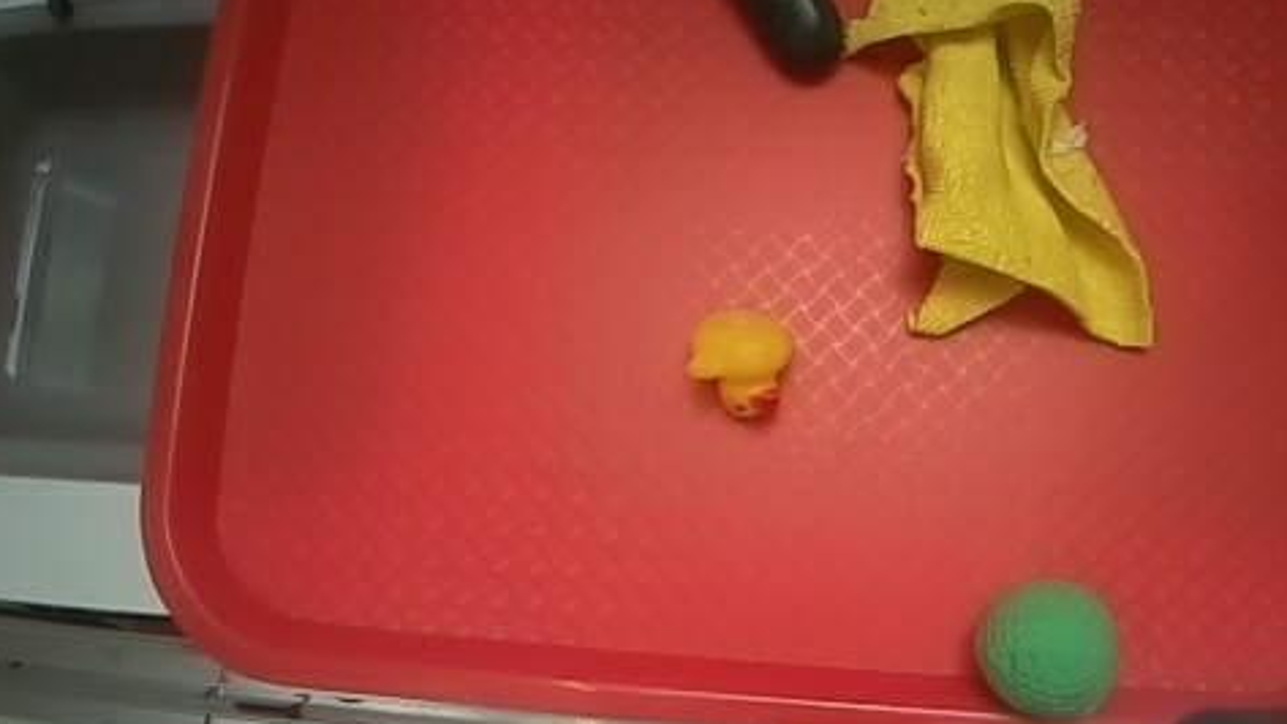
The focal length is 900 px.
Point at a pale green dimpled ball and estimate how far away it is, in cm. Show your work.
Location: (1051, 649)
Endpoints: (975, 651), (1116, 651)
Apparent size = 1116 - 975 = 141 px
Real size ~ 4.1 cm
Distance = focal length * real size / apparent size = 900 * 4.1 / 141 = 26.2 cm
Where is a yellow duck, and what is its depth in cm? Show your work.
Location: (741, 360)
Endpoints: (721, 403), (755, 314)
Apparent size = sqrt((755 - 721)**2 + (403 - 314)**2) = 95 px
Real size ~ 3.0 cm
Distance = focal length * real size / apparent size = 900 * 3.0 / 95 = 28.4 cm
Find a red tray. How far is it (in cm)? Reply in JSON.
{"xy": [488, 643], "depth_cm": 28.9}
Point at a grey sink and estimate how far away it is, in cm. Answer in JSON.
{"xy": [50, 232], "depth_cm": 31.2}
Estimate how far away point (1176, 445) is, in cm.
28.9
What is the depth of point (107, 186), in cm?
31.3
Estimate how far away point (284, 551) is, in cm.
29.5
